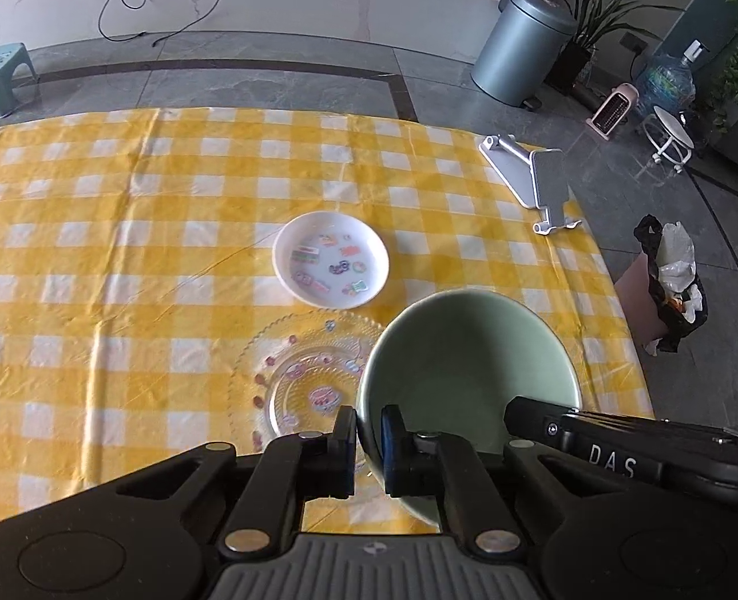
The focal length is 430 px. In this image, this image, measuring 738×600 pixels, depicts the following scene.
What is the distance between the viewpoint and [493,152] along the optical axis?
19.50 inches

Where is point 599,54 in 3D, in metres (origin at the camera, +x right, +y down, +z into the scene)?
(1.132, -1.225, 1.631)

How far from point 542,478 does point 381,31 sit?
155.7 cm

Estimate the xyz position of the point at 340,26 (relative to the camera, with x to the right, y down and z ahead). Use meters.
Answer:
(-0.099, -0.938, 1.246)

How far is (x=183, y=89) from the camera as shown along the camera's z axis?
3.302 feet

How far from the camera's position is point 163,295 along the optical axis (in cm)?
31.5

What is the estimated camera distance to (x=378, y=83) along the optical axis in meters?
1.210

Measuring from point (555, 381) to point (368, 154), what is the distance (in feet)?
1.122

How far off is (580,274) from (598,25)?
153.3 centimetres

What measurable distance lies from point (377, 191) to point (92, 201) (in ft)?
0.929

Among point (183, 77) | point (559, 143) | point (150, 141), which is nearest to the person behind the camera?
point (150, 141)

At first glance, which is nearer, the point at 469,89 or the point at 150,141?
the point at 150,141

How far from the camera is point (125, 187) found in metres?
0.349

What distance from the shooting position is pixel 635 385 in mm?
395

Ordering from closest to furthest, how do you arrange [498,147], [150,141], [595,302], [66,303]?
[66,303] → [150,141] → [595,302] → [498,147]

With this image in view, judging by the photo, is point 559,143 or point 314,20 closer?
point 314,20

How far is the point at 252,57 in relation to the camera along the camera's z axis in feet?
3.732

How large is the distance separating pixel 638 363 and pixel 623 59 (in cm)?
205.3

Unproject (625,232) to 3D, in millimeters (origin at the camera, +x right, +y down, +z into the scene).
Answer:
(835, -228, 1204)

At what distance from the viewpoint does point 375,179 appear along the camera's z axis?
42.9cm

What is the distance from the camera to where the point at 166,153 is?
38.2 cm

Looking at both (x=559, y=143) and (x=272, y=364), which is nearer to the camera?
(x=272, y=364)

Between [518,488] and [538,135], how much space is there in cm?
147.8
